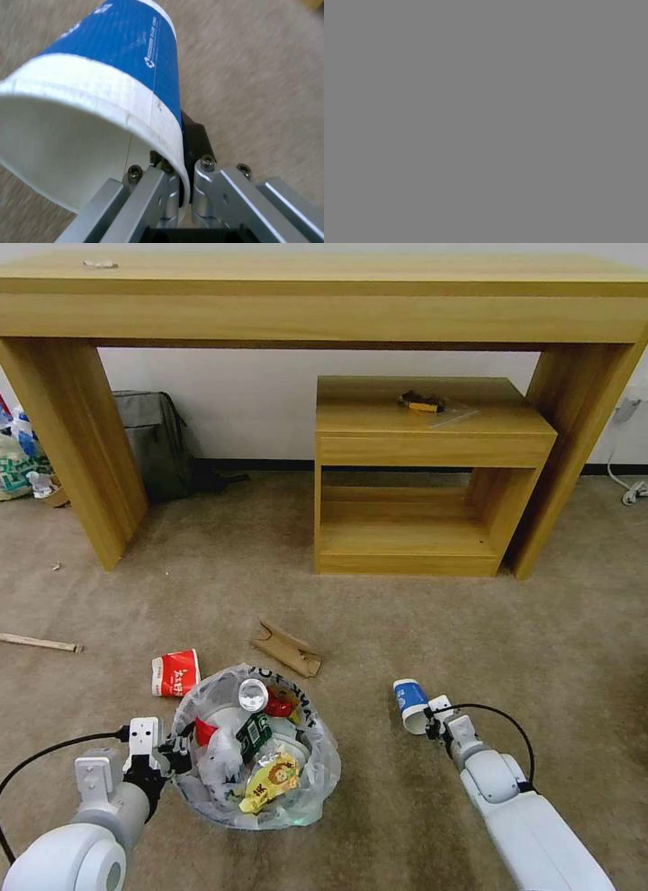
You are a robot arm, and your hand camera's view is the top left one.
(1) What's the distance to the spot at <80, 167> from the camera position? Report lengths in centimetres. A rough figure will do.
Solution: 15 centimetres
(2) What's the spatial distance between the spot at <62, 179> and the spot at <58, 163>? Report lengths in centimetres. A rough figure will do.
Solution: 1 centimetre
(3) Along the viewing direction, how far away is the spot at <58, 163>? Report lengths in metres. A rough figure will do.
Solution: 0.14 metres
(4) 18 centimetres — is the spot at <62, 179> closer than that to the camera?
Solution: yes
